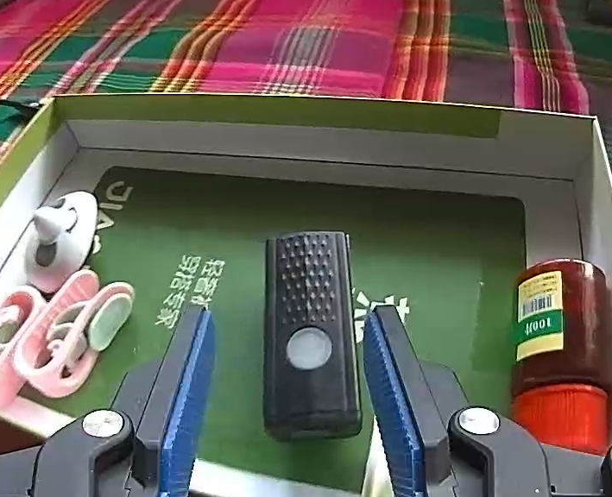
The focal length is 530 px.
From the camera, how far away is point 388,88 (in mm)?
260

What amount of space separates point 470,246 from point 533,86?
0.373ft

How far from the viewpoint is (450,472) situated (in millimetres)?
77

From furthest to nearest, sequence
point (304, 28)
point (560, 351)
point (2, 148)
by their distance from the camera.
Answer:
point (304, 28)
point (2, 148)
point (560, 351)

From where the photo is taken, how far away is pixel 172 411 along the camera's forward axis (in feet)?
0.28

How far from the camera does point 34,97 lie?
29.8cm

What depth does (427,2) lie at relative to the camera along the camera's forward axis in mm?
316

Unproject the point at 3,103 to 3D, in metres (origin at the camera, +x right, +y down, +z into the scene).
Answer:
(-0.188, -0.087, 0.284)

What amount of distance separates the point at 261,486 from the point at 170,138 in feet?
0.52

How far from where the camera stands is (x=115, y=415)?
83 mm

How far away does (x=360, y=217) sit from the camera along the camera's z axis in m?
0.21

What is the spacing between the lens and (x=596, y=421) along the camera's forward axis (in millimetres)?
123

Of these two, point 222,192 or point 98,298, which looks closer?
point 98,298

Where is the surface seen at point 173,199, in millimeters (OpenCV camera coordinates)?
(-58, -21, 226)

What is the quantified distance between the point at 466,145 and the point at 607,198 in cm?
6.1

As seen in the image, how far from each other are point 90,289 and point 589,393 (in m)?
0.17

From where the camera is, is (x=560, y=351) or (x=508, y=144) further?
(x=508, y=144)

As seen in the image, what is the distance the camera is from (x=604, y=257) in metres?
0.16

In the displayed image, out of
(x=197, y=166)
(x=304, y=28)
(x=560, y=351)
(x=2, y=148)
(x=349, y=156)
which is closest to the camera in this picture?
(x=560, y=351)

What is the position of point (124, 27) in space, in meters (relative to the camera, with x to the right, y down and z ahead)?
(-0.130, -0.157, 0.342)

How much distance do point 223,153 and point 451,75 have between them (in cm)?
12.7

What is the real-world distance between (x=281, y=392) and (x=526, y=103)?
0.616 feet
